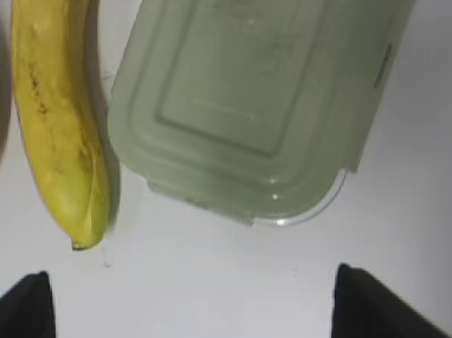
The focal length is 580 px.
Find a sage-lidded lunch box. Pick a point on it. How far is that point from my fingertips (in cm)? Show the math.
Where the fingertips would meet: at (191, 311), depth: about 12.1 cm
Sage-lidded lunch box: at (271, 64), depth: about 22.7 cm
Forward = object depth - fingertip depth = 22.7 - 12.1 = 10.6 cm
Right of the fingertips: about 3.0 cm
Down from the fingertips: about -7.5 cm
Total distance = sqrt(forward^2 + right^2 + down^2) = sqrt(10.6^2 + 3.0^2 + (-7.5)^2) = 13.3 cm
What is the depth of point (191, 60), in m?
0.236
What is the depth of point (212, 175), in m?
0.231
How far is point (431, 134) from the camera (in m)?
0.265
